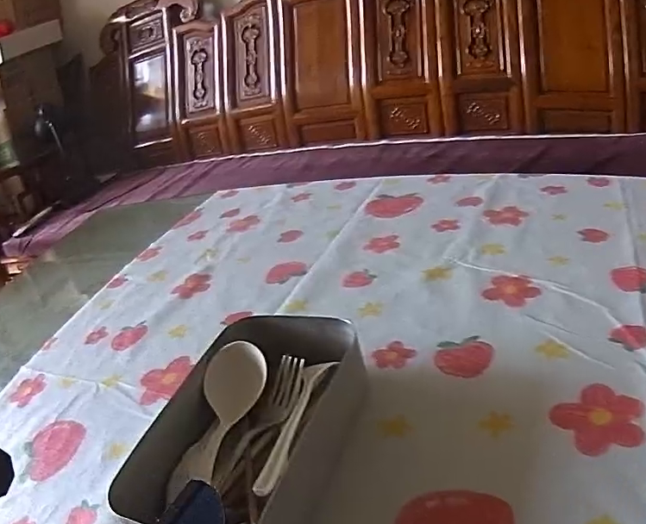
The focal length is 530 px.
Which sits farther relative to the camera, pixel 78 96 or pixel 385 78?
pixel 78 96

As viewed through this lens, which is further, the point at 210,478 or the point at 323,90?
the point at 323,90

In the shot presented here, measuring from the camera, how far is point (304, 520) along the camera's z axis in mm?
301

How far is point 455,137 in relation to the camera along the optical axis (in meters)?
1.334

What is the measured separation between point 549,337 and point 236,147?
1.455 meters

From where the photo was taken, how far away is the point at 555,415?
33.5 cm

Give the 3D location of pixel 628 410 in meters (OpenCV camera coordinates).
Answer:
(0.213, 0.102, 0.318)

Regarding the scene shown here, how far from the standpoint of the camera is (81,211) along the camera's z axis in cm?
160.2

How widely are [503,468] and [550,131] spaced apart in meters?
1.165

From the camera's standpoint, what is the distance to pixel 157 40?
5.755 feet

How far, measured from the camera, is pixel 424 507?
11.81 inches

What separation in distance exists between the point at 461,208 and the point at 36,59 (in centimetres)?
193.1

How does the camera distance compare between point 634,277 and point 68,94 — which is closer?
point 634,277

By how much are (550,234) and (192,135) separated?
4.830 feet

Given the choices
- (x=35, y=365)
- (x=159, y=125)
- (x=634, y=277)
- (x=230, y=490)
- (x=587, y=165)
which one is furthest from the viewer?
(x=159, y=125)

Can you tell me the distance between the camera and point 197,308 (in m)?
0.604

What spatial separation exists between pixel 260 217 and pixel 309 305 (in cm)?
29.7

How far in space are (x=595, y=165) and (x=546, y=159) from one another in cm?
11.5

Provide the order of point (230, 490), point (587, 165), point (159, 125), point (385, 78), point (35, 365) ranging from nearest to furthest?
point (230, 490) < point (35, 365) < point (587, 165) < point (385, 78) < point (159, 125)

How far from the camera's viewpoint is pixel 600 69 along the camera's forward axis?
1150 millimetres

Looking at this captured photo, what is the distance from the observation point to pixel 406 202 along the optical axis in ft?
2.384

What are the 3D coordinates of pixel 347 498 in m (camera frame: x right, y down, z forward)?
(0.012, 0.153, 0.323)

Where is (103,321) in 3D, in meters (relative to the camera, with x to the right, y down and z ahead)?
(-0.287, 0.066, 0.646)
